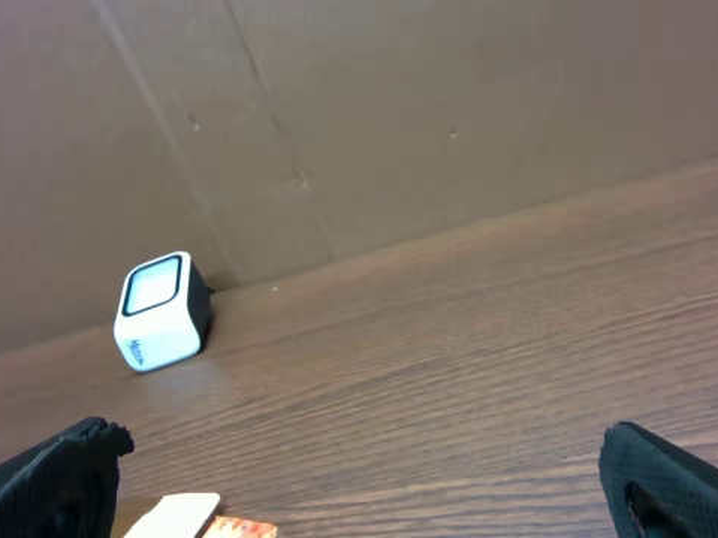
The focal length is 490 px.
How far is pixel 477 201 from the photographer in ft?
2.00

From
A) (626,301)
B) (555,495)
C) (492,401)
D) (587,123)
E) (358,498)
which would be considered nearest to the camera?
(555,495)

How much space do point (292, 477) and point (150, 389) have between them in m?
0.26

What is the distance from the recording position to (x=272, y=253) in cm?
68.0

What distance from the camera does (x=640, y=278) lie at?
15.94 inches

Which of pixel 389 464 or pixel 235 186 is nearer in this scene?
pixel 389 464

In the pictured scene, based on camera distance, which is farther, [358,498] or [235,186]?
[235,186]

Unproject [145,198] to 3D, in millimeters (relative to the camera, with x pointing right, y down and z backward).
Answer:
(-287, -96, -659)

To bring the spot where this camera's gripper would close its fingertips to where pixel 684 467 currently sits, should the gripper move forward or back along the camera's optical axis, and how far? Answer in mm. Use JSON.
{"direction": "back", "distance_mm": 24}

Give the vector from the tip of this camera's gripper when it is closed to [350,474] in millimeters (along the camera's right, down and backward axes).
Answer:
(-8, 105, -235)

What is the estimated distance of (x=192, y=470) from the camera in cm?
39.0

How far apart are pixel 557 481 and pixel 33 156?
713 mm

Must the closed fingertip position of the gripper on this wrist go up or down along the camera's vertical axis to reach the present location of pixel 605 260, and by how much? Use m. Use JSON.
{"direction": "up", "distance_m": 0.042}

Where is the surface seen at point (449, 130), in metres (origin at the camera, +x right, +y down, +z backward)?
(0.107, -0.164, -0.571)

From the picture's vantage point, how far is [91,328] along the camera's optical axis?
0.76 m

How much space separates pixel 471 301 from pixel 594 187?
0.25 meters

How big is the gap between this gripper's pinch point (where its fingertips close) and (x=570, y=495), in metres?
0.22

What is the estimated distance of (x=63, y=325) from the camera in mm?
788

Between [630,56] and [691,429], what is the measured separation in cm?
41.5

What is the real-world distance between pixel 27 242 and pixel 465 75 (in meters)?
0.66

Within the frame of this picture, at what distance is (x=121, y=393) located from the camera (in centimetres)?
54.2

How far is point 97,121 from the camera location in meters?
0.61

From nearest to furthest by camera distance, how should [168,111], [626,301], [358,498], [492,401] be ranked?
1. [358,498]
2. [492,401]
3. [626,301]
4. [168,111]

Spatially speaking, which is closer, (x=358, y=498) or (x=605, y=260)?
(x=358, y=498)

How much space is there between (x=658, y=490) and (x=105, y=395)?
0.59m

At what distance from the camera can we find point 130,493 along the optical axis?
39.0cm

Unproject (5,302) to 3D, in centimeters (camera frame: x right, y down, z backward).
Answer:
(-56.2, 5.3, -77.9)
